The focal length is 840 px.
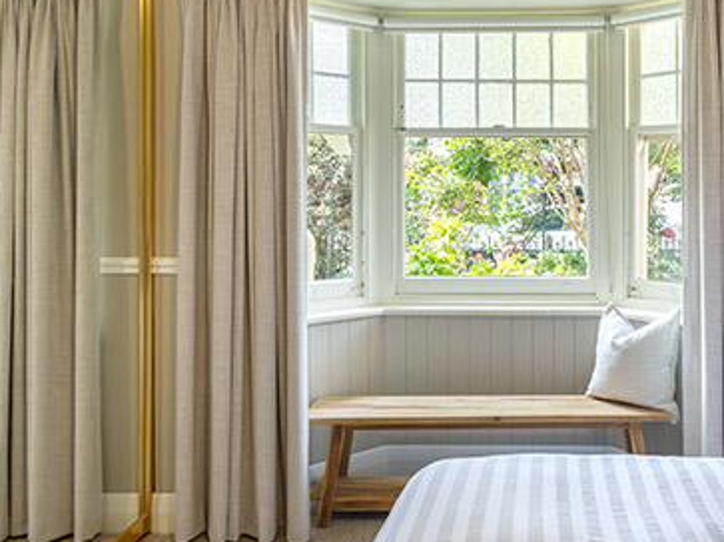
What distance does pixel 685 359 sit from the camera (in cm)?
299

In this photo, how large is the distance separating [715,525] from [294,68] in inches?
83.3

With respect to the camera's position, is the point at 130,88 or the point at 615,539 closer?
the point at 615,539

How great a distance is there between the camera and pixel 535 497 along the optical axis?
1.84 m

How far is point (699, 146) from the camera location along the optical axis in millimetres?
2856

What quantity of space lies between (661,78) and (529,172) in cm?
74

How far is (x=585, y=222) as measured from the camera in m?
3.84

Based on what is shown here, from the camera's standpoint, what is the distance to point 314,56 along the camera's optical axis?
3.77 m

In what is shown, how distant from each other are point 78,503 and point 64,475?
0.16m

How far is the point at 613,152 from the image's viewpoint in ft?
12.3

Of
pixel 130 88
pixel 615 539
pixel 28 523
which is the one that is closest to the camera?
pixel 615 539

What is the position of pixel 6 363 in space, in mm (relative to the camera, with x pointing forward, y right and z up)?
(2457, -919, -233)

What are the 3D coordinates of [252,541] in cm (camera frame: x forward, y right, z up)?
(326, -37, -96)

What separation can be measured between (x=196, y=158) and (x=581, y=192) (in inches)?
69.0

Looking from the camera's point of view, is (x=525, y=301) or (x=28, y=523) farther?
(x=525, y=301)

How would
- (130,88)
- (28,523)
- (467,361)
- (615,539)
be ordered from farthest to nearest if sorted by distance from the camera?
(467,361)
(130,88)
(28,523)
(615,539)

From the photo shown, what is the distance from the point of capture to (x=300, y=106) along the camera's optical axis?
122 inches

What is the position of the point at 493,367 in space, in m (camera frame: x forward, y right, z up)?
(3.77, 0.59, -0.43)

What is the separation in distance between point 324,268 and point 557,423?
51.8 inches

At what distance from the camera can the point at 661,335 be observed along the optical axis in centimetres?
320

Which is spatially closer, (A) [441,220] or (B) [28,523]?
(B) [28,523]

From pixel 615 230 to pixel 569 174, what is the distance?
1.11ft

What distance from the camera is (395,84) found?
3.91m
